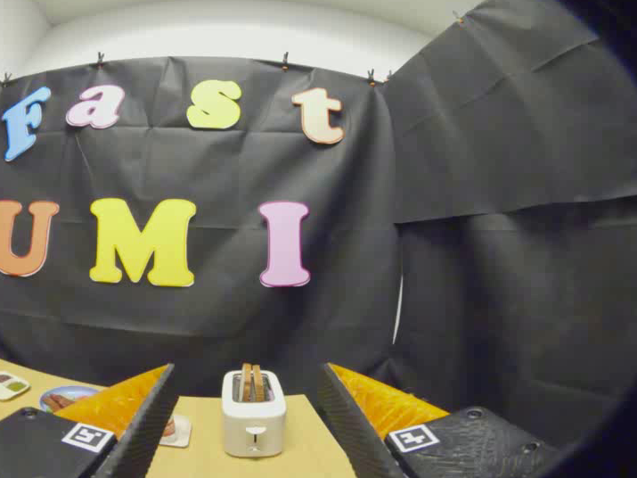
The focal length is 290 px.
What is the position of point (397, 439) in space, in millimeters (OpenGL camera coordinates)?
(31, -72, -67)

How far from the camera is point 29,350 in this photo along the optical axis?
0.523m

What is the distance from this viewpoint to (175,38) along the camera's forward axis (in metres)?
0.850

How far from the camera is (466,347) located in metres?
0.662

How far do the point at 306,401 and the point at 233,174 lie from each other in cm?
84.7

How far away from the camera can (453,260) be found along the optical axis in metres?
0.778

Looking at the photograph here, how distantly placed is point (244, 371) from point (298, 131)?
90.8 centimetres

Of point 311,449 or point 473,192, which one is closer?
point 311,449

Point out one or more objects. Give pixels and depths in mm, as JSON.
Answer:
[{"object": "white toaster", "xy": [254, 420], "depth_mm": 402}, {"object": "blue plate", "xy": [61, 398], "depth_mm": 385}]

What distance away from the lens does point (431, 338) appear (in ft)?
2.602

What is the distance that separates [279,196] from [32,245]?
89.9cm

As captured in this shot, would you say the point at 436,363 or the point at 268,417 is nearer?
the point at 268,417

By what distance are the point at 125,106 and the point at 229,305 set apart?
915 millimetres

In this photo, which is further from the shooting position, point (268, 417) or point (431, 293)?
point (431, 293)

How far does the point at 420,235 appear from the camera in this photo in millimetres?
924

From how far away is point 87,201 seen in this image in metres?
0.703

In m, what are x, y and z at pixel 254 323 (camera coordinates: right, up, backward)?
(-0.193, -0.305, -0.852)

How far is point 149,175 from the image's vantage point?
2.590ft
